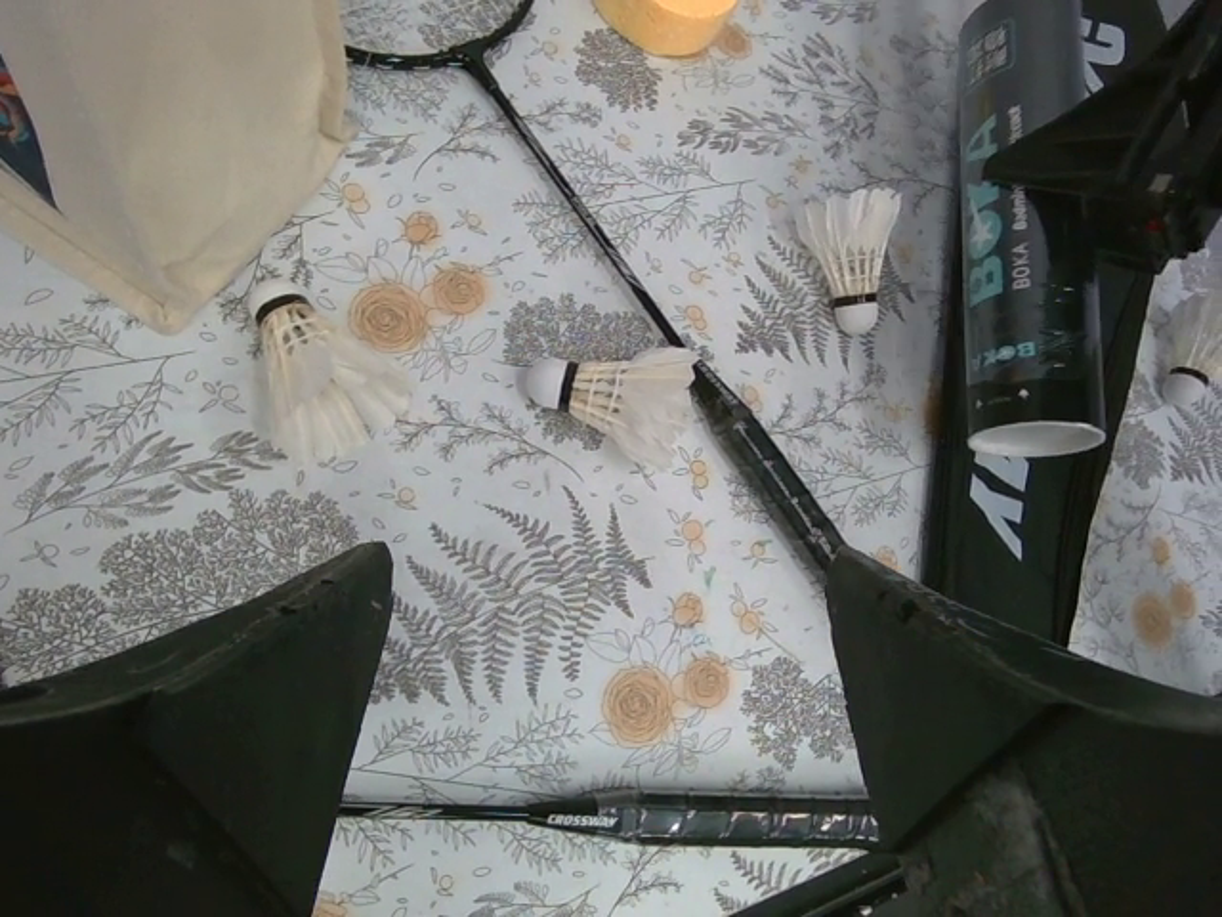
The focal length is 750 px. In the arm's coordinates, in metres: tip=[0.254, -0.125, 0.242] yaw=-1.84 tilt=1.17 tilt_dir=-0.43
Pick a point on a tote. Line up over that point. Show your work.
Tote: at (172, 128)
Where the gripper would land: (438, 624)
Gap right in the image ≈ -0.128 m
Gap up in the image ≈ 0.176 m
Image right, in the arm's axes = (cos(yaw), sin(yaw)) = (cos(-1.84), sin(-1.84)) = (-0.266, -0.964)
Image up, in the arm's axes = (-sin(yaw), cos(yaw)) = (0.964, -0.266)
Move = gap right × image right + gap up × image up = -0.128 × (-0.266, -0.964) + 0.176 × (0.964, -0.266) = (0.204, 0.077) m
Target = tip + move = (0.254, -0.125) + (0.204, 0.077) = (0.458, -0.048) m
Length of the move = √(0.204² + 0.077²) = 0.218 m
Already lined up (within 0.02 m)? 0.218 ≥ 0.02, so no
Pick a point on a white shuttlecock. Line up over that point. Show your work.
White shuttlecock: at (846, 230)
Where the gripper would land: (438, 624)
Gap right in the image ≈ 0.221 m
Gap up in the image ≈ 0.241 m
Image right, in the arm's axes = (cos(yaw), sin(yaw)) = (cos(-1.84), sin(-1.84)) = (-0.266, -0.964)
Image up, in the arm's axes = (-sin(yaw), cos(yaw)) = (0.964, -0.266)
Move = gap right × image right + gap up × image up = 0.221 × (-0.266, -0.964) + 0.241 × (0.964, -0.266) = (0.174, -0.277) m
Target = tip + move = (0.254, -0.125) + (0.174, -0.277) = (0.428, -0.402) m
Length of the move = √(0.174² + (-0.277)²) = 0.327 m
Already lined up (within 0.02 m)? 0.327 ≥ 0.02, so no
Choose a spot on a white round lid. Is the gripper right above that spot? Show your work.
White round lid: at (1037, 438)
Where the gripper would land: (438, 624)
Gap right in the image ≈ 0.303 m
Gap up in the image ≈ 0.105 m
Image right, in the arm's axes = (cos(yaw), sin(yaw)) = (cos(-1.84), sin(-1.84)) = (-0.266, -0.964)
Image up, in the arm's axes = (-sin(yaw), cos(yaw)) = (0.964, -0.266)
Move = gap right × image right + gap up × image up = 0.303 × (-0.266, -0.964) + 0.105 × (0.964, -0.266) = (0.021, -0.320) m
Target = tip + move = (0.254, -0.125) + (0.021, -0.320) = (0.275, -0.445) m
Length of the move = √(0.021² + (-0.320)²) = 0.321 m
Lined up (within 0.02 m)? 0.321 ≥ 0.02, so no
